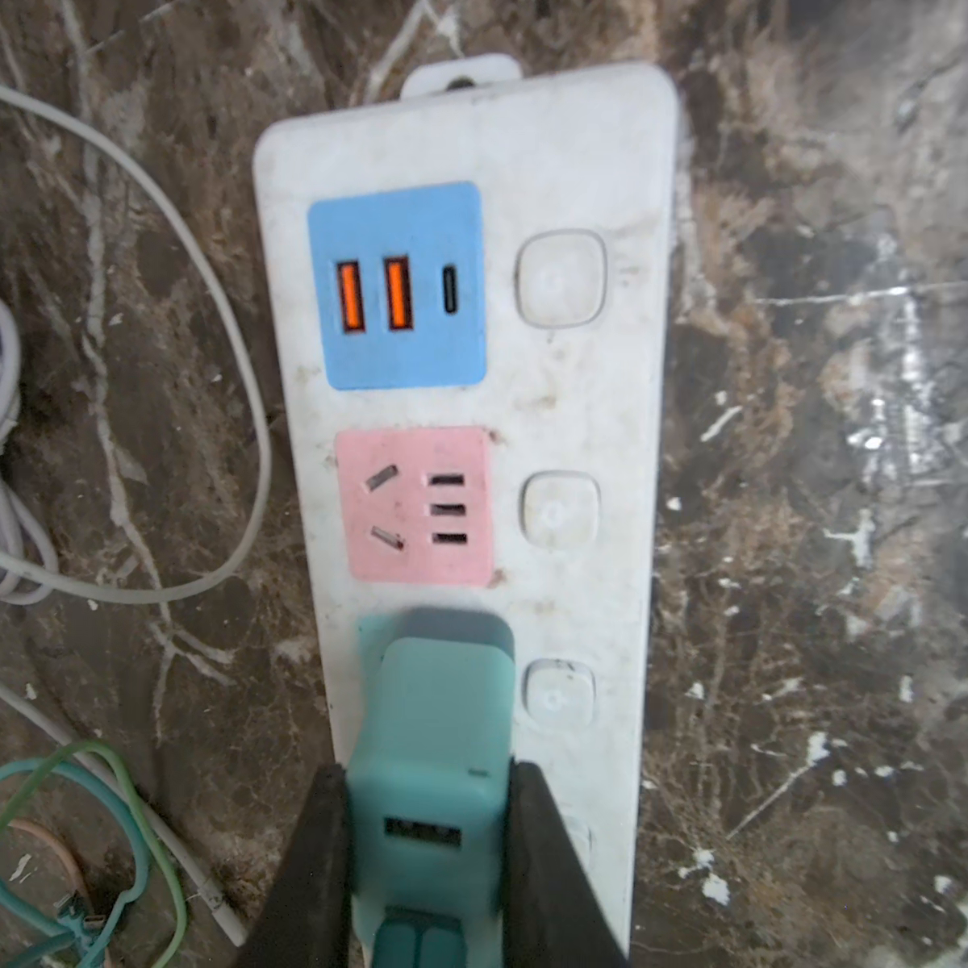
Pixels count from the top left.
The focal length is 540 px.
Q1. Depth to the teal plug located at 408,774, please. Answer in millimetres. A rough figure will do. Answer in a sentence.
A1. From the viewpoint of this photo, the teal plug located at 408,774 is 79 millimeters away.

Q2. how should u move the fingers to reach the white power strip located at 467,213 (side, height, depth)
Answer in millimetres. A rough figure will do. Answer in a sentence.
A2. In the end effector's own frame, reaching the white power strip takes a move of 7 millimeters right, 85 millimeters up and 44 millimeters forward.

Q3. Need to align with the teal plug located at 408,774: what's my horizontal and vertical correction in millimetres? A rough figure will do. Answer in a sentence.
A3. For a straight-on approach to the teal plug located at 408,774, shift the end effector 3 millimeters left and 17 millimeters up.

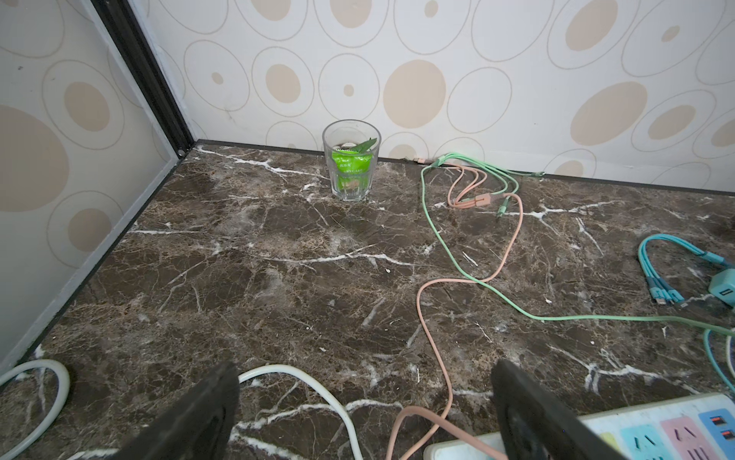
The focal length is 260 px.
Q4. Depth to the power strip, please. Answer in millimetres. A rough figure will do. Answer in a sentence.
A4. From the viewpoint of this photo, the power strip is 225 millimeters away.

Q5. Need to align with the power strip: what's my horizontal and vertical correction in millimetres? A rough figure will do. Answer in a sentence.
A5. For a straight-on approach to the power strip, shift the end effector 235 millimeters right and 159 millimeters down.

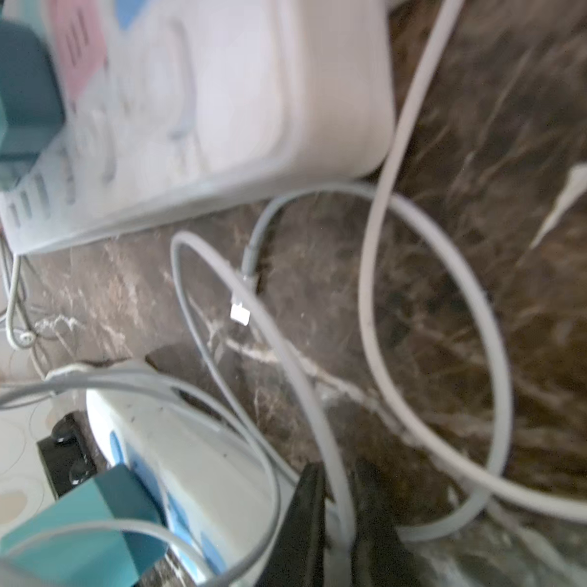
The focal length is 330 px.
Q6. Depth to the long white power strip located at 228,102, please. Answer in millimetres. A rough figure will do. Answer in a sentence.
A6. From the viewpoint of this photo, the long white power strip located at 228,102 is 51 millimeters away.

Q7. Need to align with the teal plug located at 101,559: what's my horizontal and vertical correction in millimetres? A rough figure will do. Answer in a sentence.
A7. For a straight-on approach to the teal plug located at 101,559, shift the end effector 100 millimeters left and 69 millimeters down.

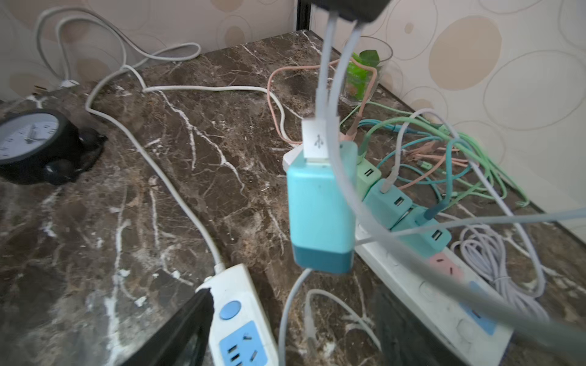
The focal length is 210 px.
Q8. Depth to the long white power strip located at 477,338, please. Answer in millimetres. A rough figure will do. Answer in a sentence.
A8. From the viewpoint of this photo, the long white power strip located at 477,338 is 193 millimeters away.

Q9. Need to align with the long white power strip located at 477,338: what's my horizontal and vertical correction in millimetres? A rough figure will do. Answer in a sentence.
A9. For a straight-on approach to the long white power strip located at 477,338, shift the end effector 174 millimeters right and 122 millimeters down.

